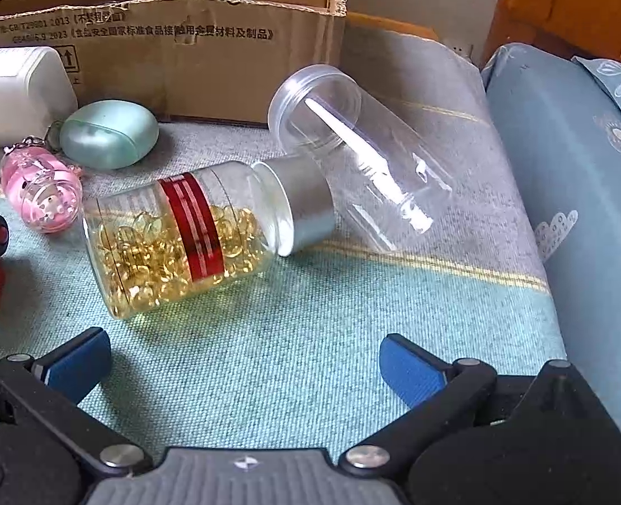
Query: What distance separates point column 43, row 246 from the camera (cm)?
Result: approx. 16.7cm
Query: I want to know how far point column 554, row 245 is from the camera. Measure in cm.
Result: approx. 56.1cm
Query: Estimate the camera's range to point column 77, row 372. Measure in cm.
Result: approx. 10.2cm
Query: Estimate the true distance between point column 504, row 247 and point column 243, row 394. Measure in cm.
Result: approx. 15.4cm
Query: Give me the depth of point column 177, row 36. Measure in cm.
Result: approx. 19.4cm
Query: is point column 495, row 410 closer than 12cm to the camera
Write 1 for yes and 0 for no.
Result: 1
